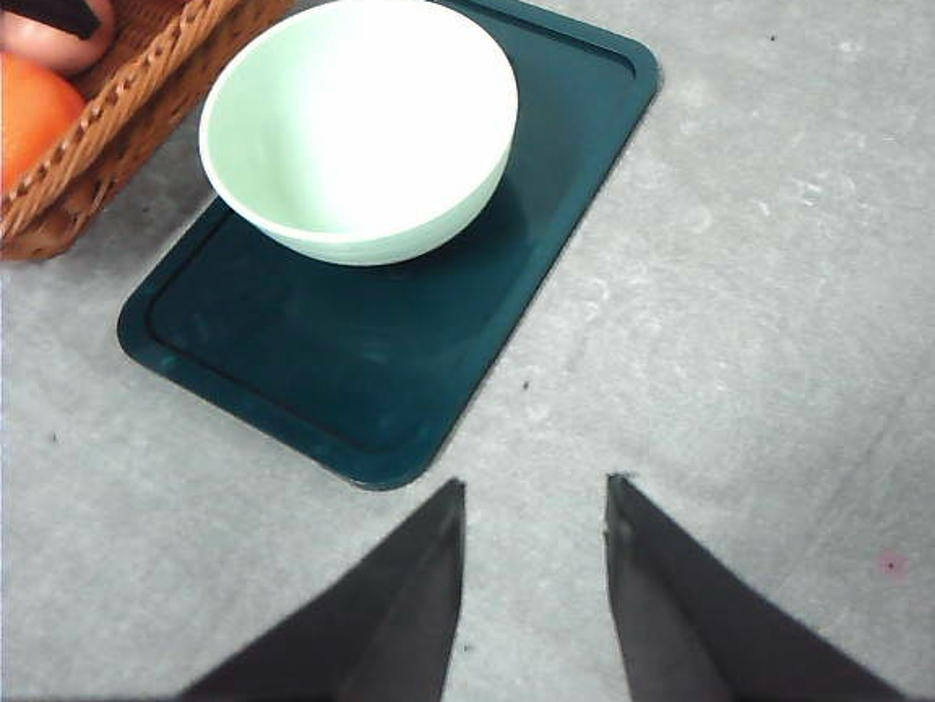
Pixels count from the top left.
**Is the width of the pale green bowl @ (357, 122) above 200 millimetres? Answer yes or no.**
No

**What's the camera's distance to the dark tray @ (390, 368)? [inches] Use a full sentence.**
Along the camera's viewing axis, the dark tray @ (390, 368) is 12.7 inches out.

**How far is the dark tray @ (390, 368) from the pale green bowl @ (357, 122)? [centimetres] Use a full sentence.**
The 3D distance between the dark tray @ (390, 368) and the pale green bowl @ (357, 122) comes to 12.4 centimetres.

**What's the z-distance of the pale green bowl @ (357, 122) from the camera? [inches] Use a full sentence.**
The distance between the lens and the pale green bowl @ (357, 122) is 14.1 inches.

